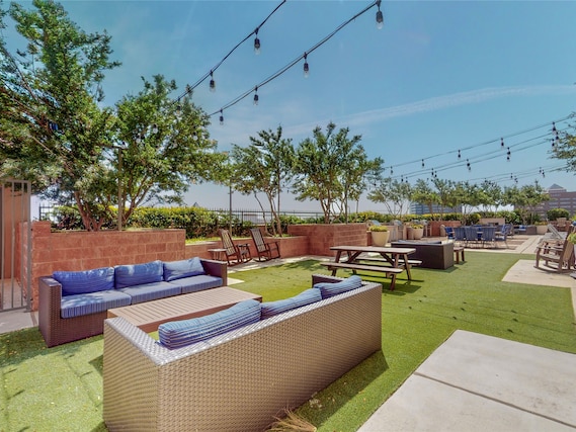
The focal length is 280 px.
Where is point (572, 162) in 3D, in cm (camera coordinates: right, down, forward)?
(894, -169, 903)

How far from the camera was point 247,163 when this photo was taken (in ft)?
32.0

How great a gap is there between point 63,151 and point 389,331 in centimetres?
616

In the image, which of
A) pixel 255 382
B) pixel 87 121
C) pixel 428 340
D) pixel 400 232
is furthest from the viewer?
pixel 400 232

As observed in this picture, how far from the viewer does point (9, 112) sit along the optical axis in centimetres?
487

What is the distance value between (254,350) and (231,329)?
0.20m

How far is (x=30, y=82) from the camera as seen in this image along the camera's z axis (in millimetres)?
5043

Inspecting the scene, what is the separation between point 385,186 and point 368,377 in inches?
703

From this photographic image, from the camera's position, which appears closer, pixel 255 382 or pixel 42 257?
pixel 255 382

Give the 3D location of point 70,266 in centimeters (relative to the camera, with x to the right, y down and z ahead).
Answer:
(-373, 87, 479)

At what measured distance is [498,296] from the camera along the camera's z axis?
4.77 metres

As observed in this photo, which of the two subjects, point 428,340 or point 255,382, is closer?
point 255,382

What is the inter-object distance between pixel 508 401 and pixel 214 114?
7.10 metres

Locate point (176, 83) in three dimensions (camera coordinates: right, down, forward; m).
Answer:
(-2.54, -3.02, 6.41)

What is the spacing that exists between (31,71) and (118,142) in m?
1.74

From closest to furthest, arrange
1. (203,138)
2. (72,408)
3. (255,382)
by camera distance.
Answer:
(255,382)
(72,408)
(203,138)

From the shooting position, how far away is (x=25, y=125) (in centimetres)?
475

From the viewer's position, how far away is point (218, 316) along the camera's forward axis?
1.83m

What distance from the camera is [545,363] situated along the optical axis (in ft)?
8.46

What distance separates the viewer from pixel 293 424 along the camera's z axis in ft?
5.92

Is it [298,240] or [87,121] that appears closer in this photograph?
[87,121]

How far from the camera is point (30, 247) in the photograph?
14.4ft

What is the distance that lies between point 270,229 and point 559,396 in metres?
9.37
